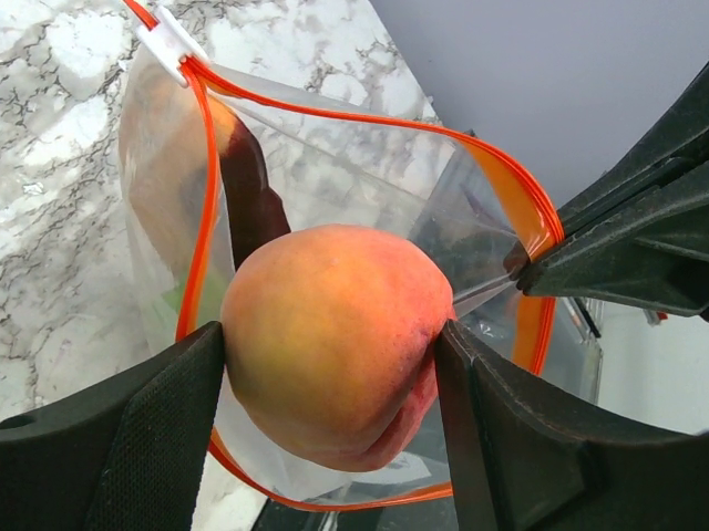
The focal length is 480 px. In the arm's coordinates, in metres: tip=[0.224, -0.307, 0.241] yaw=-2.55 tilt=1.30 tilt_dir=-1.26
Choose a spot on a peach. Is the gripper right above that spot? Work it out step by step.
Peach: pixel (334, 343)
Going straight down, the gripper lands at: (329, 330)
Offset right in the image ≈ -0.016 m
Offset up in the image ≈ -0.008 m
Image right, in the arm's axes = (cos(yaw), sin(yaw)) = (cos(-2.55), sin(-2.55)) = (-0.830, -0.558)
Image up, in the arm's axes = (-sin(yaw), cos(yaw)) = (0.558, -0.830)
Move = offset right · image right + offset up · image up = -0.016 · (-0.830, -0.558) + (-0.008) · (0.558, -0.830) = (0.009, 0.016) m
Goal = tip + move = (0.224, -0.307) + (0.009, 0.016) = (0.233, -0.291) m
Distance to move = √(0.009² + 0.016²) = 0.018 m
Lined up (within 0.02 m)? 0.018 < 0.02, so yes
